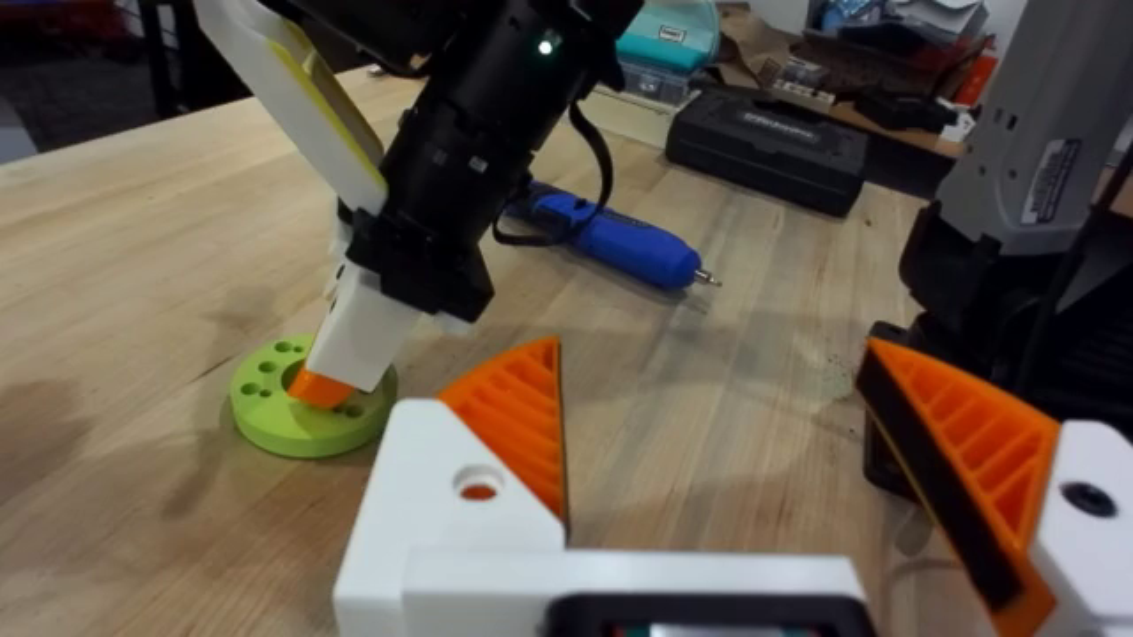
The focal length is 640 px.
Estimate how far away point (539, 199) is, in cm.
61.0
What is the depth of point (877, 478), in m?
0.40
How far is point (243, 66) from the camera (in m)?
0.24
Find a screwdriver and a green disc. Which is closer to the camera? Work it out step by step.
Screwdriver: pixel (611, 243), depth: about 55.3 cm
Green disc: pixel (292, 427), depth: about 34.0 cm
Depths: 34.0 < 55.3
Closer to the camera: green disc
